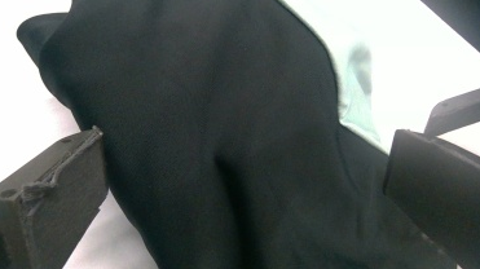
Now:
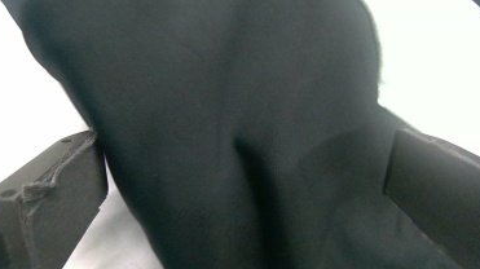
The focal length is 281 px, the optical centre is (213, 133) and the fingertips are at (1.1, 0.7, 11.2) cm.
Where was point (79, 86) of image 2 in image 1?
[86, 114]
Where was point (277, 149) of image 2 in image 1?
[249, 164]
